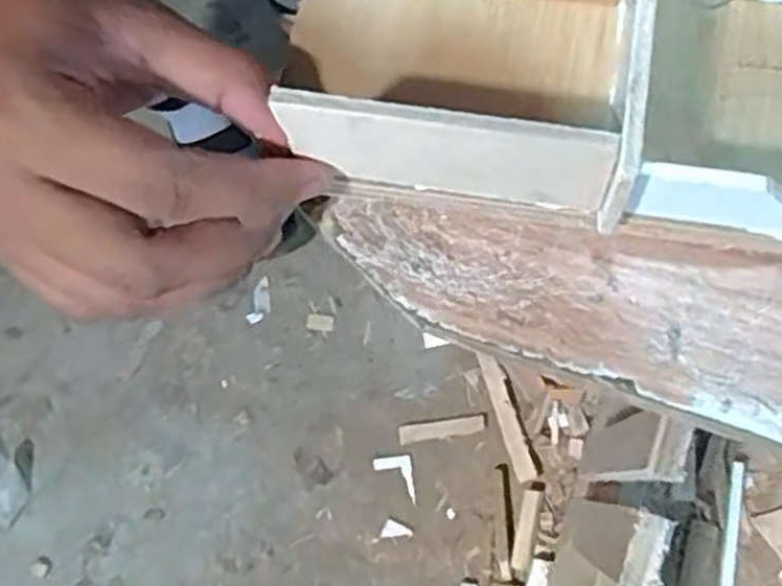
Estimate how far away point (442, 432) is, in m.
0.968
